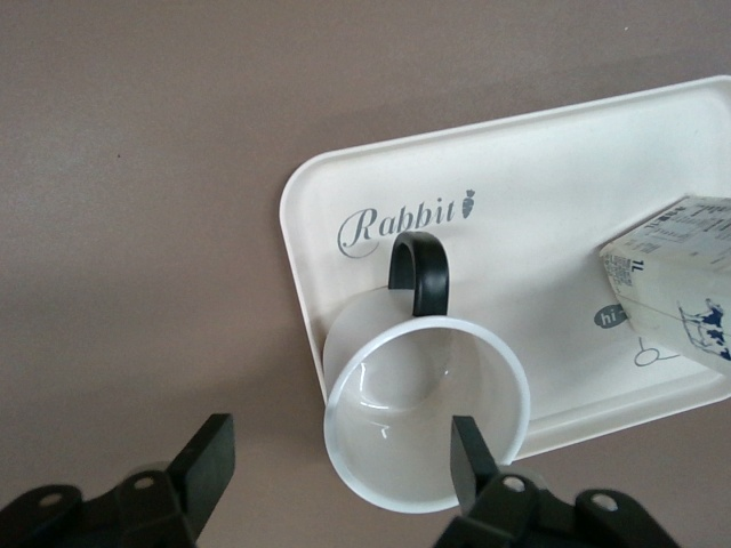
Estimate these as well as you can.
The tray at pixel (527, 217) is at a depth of 27.6 centimeters.
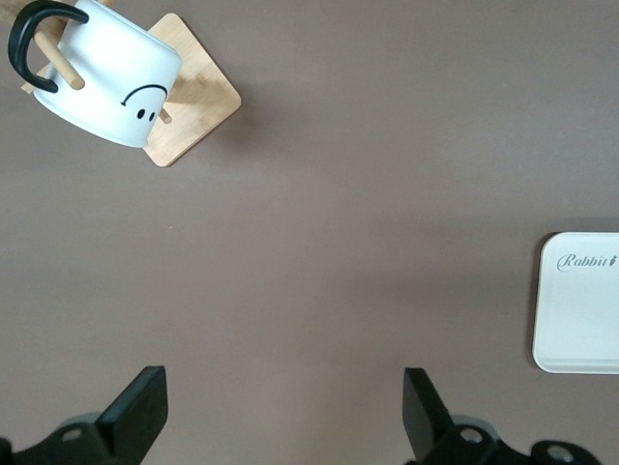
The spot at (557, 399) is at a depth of 63.0 centimeters.
